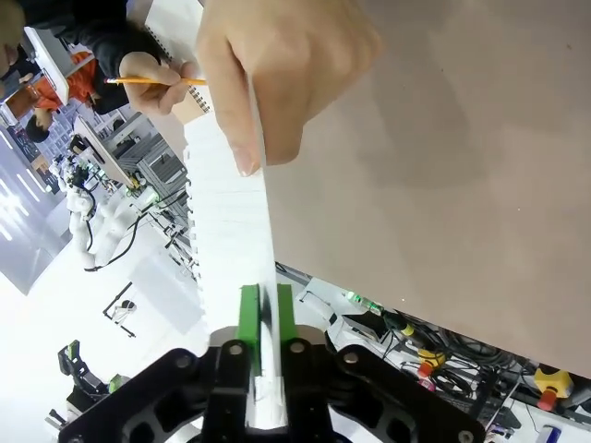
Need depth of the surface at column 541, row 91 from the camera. 14.9 cm
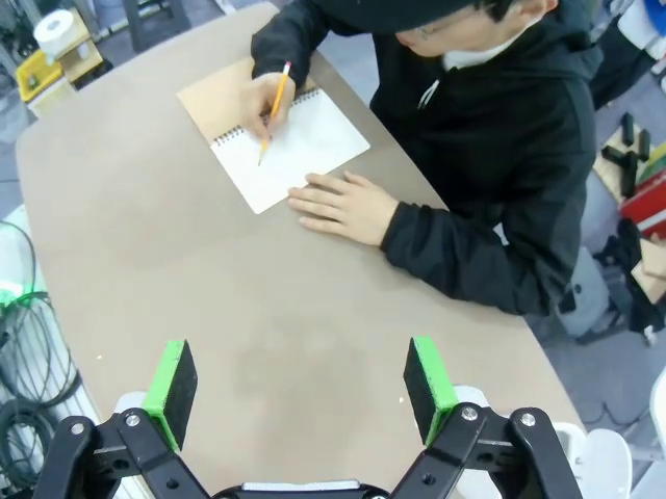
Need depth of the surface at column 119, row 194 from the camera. 51.9 cm
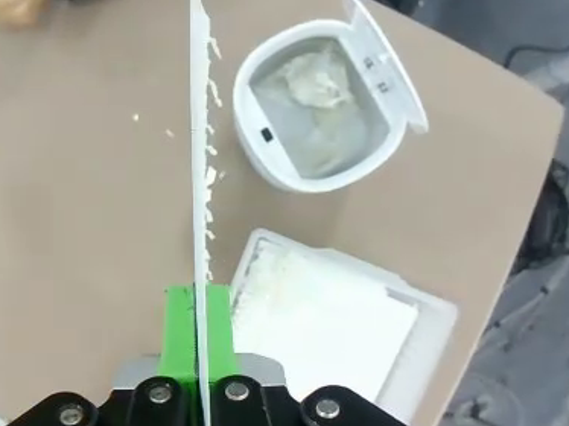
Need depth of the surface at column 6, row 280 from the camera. 54.7 cm
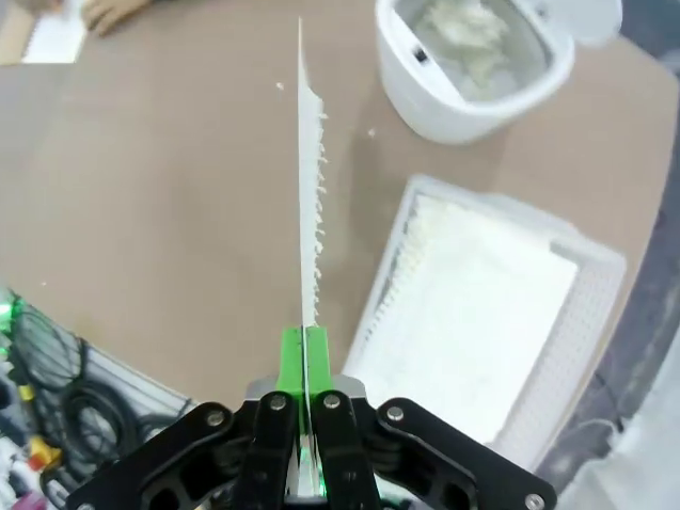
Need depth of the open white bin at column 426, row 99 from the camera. 25.1 cm
